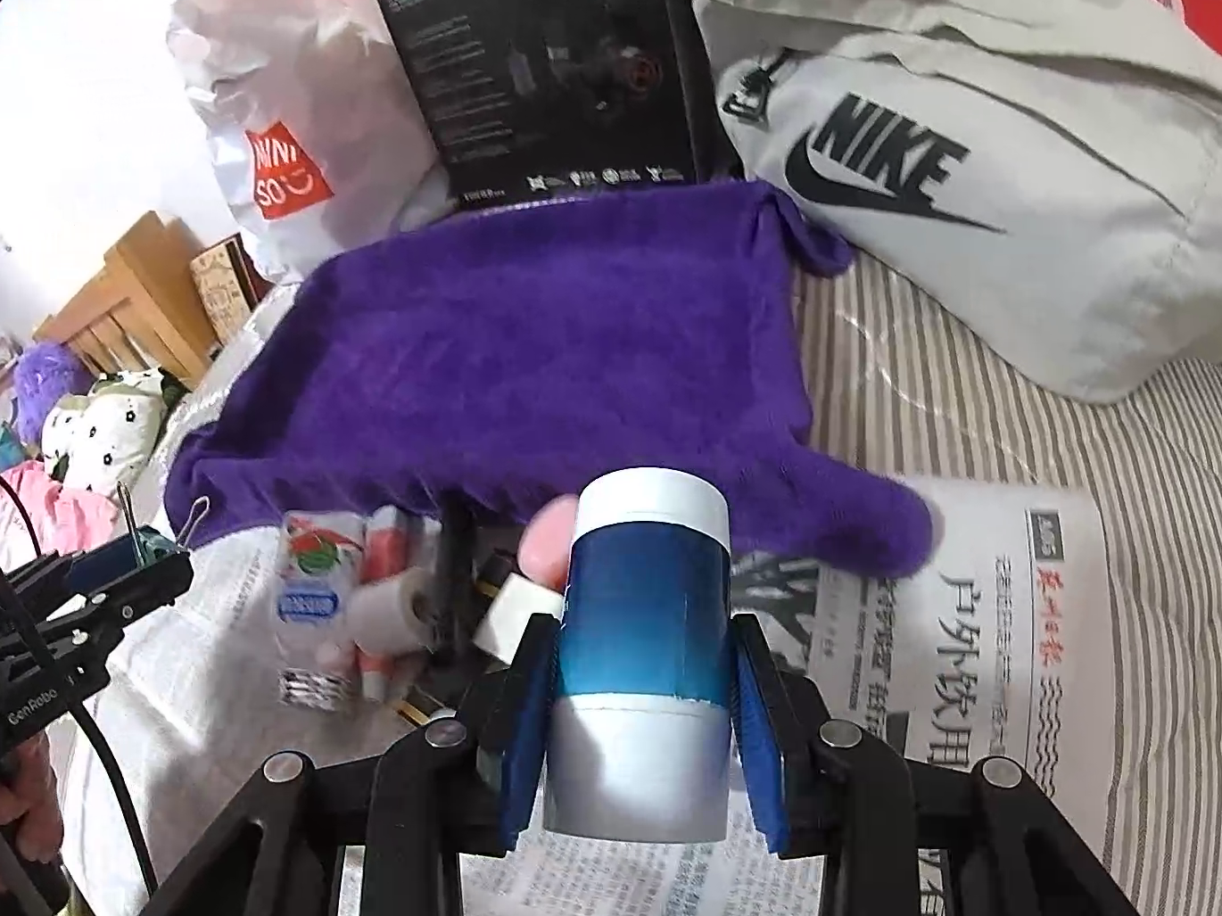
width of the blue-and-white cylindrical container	0.031 meters
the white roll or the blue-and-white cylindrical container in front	The blue-and-white cylindrical container
